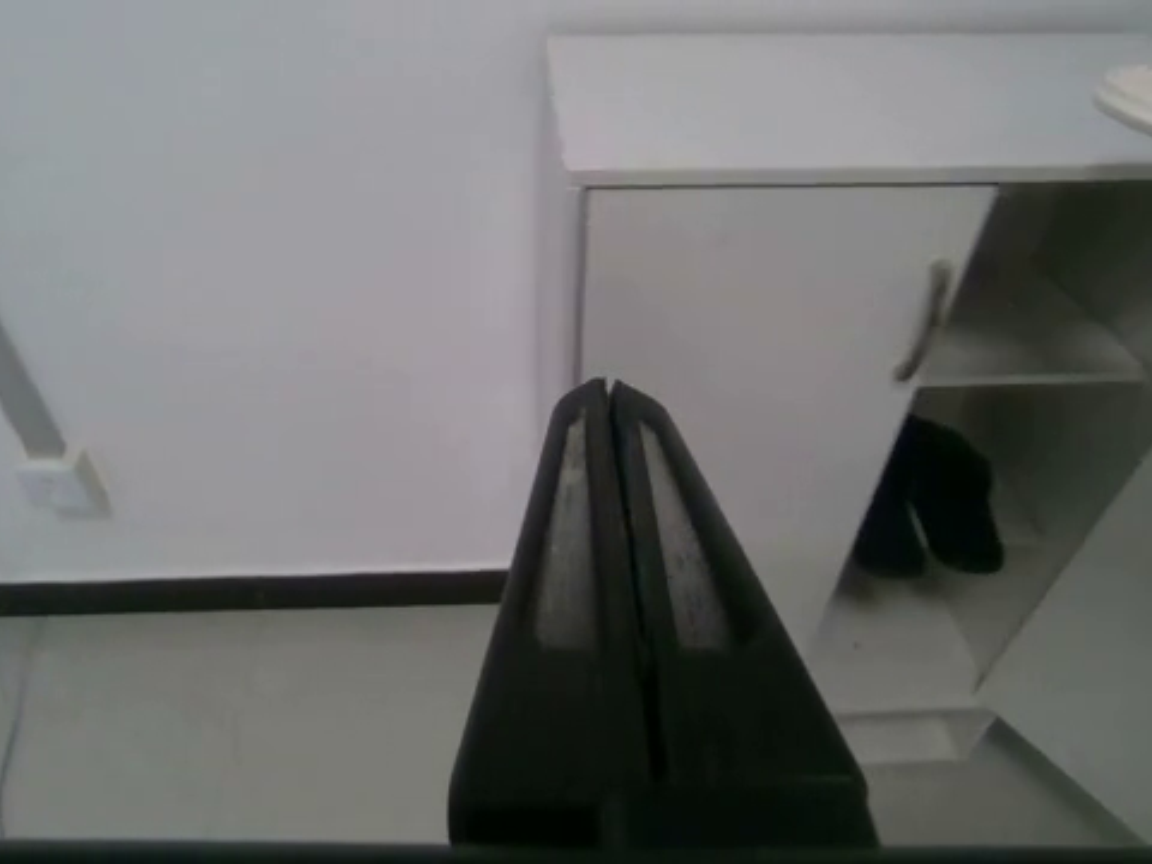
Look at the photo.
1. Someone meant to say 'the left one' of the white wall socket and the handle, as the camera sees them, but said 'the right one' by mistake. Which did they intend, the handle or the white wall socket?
the white wall socket
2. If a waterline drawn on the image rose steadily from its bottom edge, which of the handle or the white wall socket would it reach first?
the white wall socket
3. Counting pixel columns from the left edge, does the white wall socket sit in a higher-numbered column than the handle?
no
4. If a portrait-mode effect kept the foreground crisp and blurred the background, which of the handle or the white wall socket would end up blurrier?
the white wall socket
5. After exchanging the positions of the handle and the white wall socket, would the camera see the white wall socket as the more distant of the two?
no
